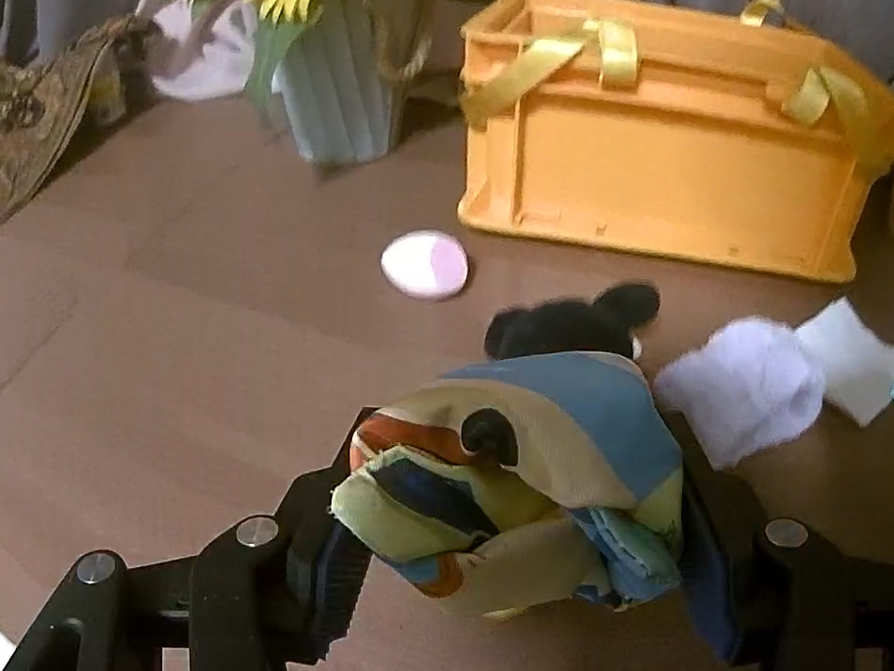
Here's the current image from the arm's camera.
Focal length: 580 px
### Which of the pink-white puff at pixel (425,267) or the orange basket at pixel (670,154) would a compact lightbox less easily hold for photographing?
the orange basket

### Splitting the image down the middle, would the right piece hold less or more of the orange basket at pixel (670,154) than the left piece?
more

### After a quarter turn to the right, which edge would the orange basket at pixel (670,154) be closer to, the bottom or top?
bottom

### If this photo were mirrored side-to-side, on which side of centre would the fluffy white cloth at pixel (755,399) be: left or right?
left

